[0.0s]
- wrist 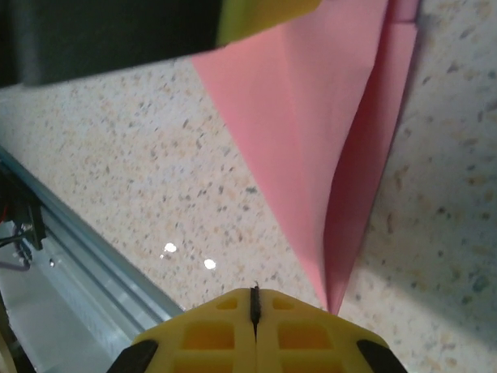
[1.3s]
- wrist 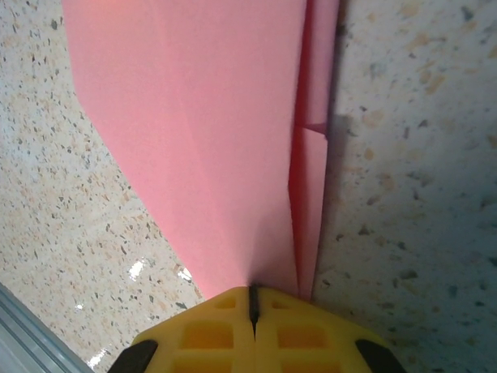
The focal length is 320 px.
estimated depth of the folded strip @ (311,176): 2.8 inches
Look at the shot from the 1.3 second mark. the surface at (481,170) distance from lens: 2.1 inches
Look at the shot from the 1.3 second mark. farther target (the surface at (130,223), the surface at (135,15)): The surface at (130,223)
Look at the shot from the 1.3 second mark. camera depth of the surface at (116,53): 3.8 inches
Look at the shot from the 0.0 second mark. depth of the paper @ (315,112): 3.9 inches
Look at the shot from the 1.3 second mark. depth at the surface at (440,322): 2.6 inches
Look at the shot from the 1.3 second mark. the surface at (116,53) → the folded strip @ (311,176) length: 2.8 inches
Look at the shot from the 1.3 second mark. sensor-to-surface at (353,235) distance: 2.8 inches
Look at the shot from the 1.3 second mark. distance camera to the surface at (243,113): 3.0 inches
